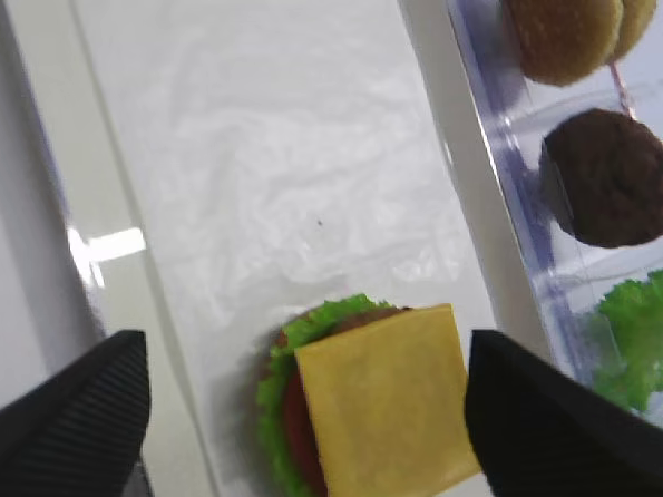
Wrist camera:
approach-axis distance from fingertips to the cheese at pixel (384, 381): 11 centimetres
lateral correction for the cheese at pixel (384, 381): Right 4 centimetres
